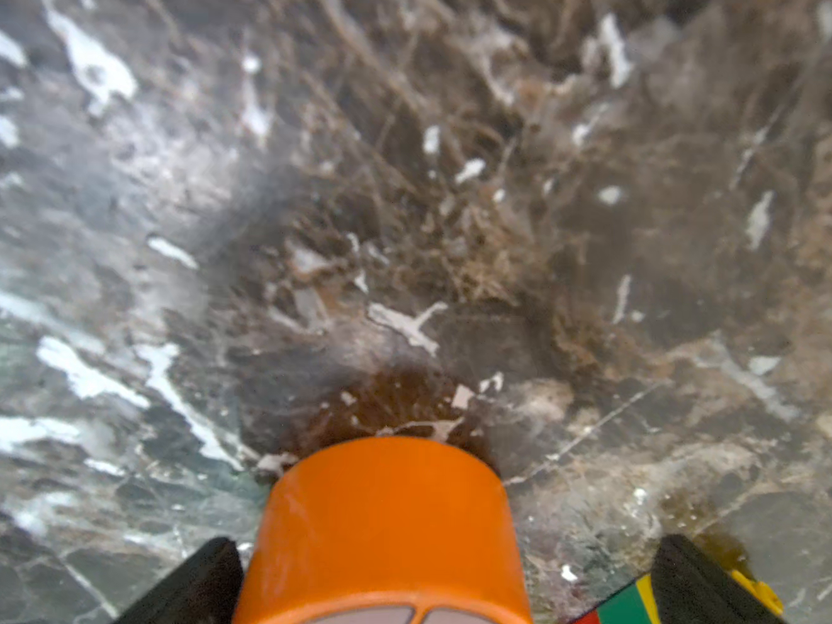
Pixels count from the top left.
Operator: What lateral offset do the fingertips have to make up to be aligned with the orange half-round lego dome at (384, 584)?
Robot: Left by 1.1 cm
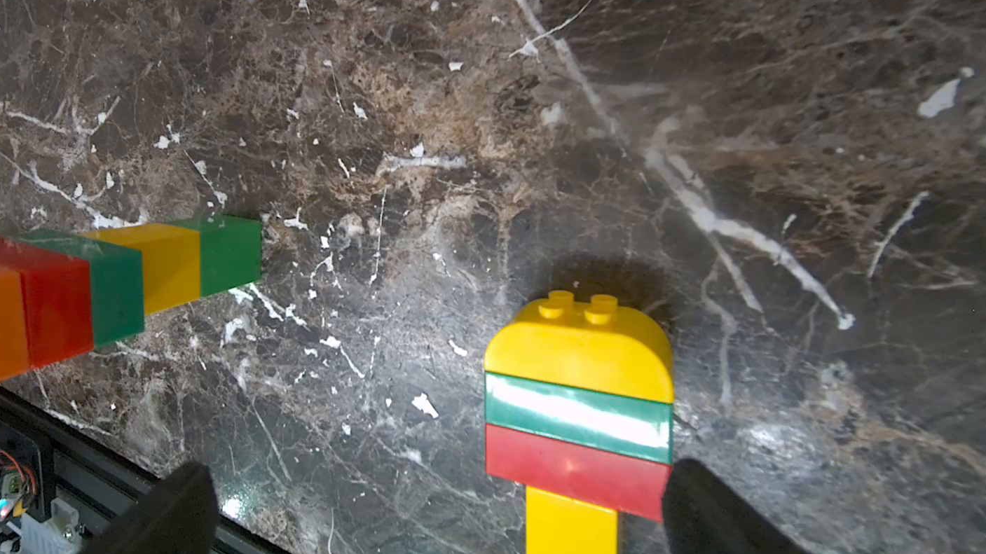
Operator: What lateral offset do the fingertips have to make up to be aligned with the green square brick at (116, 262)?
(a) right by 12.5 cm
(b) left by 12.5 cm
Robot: b
